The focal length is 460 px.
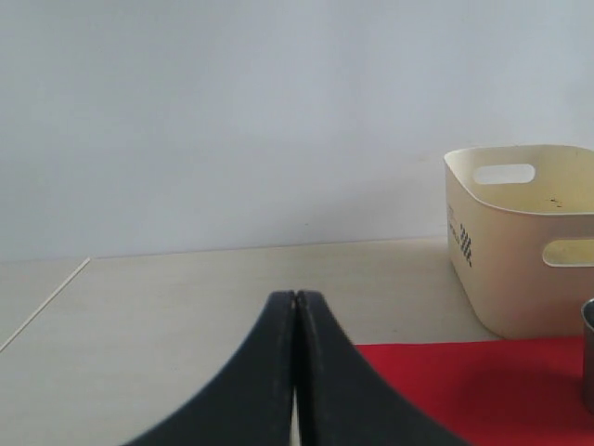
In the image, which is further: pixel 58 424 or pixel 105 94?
pixel 105 94

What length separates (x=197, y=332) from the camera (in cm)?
51.8

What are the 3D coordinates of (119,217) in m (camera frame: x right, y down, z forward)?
(-0.273, 0.024, 0.712)

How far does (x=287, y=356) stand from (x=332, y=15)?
57.1 cm

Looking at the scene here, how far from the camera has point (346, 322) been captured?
0.48m

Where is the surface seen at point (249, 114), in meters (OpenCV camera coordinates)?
(-0.065, -0.123, 0.644)

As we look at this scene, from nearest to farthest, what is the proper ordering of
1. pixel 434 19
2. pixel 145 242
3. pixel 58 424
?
1. pixel 58 424
2. pixel 434 19
3. pixel 145 242

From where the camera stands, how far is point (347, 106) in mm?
631

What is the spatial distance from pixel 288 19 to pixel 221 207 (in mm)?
286

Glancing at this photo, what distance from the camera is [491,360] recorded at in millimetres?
428

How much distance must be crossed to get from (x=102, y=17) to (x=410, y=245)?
52.4 cm

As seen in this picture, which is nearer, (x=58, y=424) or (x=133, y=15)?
(x=58, y=424)

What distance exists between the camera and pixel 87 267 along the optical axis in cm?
70.8

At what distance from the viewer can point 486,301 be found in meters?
0.46

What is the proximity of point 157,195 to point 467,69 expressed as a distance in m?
0.47

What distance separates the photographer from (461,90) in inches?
24.21

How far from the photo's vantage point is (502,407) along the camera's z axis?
0.38 metres

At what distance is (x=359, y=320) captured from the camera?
0.50 m

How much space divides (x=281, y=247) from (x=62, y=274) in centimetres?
33.0

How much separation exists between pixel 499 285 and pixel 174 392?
1.063ft

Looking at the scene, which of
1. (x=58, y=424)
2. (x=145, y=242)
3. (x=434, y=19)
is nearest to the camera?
(x=58, y=424)

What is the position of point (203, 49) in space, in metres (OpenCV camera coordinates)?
(-0.122, -0.203, 0.612)

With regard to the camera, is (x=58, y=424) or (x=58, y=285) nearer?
(x=58, y=424)
